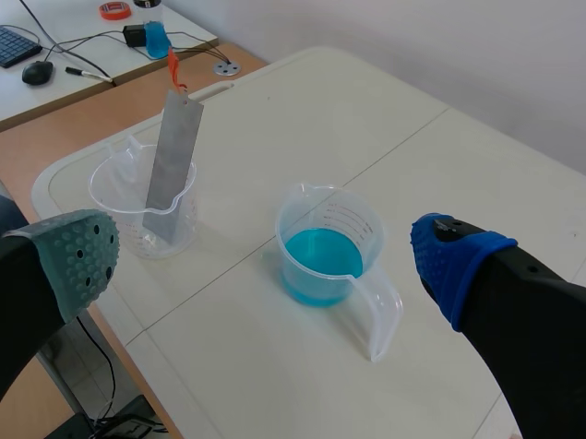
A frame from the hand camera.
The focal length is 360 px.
Query: What is the depth value of point [70, 203] (inches)? Format: JSON
Result: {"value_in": 16.6}
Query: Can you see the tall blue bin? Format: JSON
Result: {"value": false}
